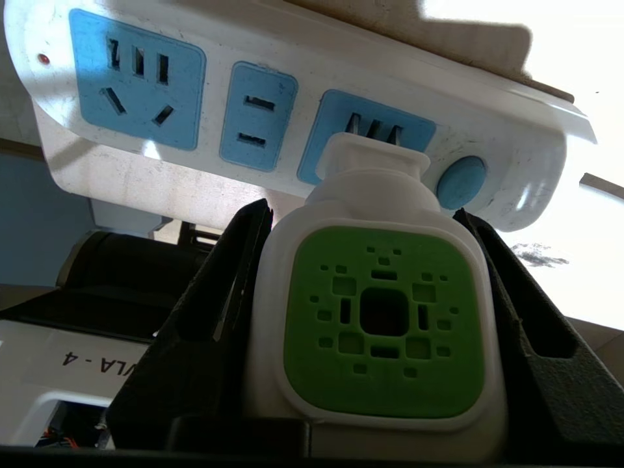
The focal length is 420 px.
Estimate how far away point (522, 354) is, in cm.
7.8
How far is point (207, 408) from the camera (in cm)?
6.7
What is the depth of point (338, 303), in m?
0.079
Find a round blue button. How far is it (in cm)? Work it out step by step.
Location: (461, 182)
Edge pixels: (448, 168), (473, 197)
Size in pixels = sqrt((473 - 448)^2 + (197 - 168)^2) = 38 px
True size ≈ 1.4 cm
Distance from the camera = focal length * true size / size in pixels = 420 * 1.4 / 38 = 15.5 cm
